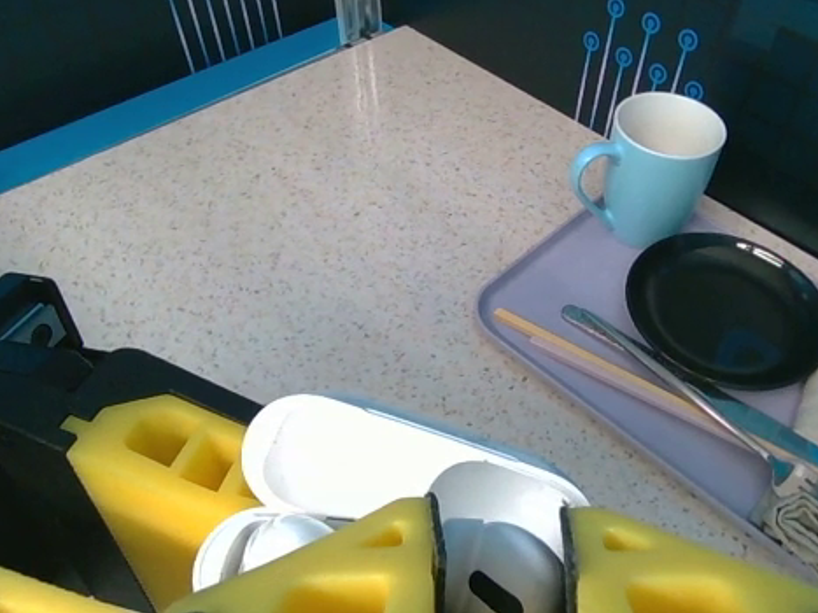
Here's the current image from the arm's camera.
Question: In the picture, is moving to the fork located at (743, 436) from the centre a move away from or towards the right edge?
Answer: Towards

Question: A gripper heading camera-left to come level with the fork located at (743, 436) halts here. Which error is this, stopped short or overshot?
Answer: Overshot

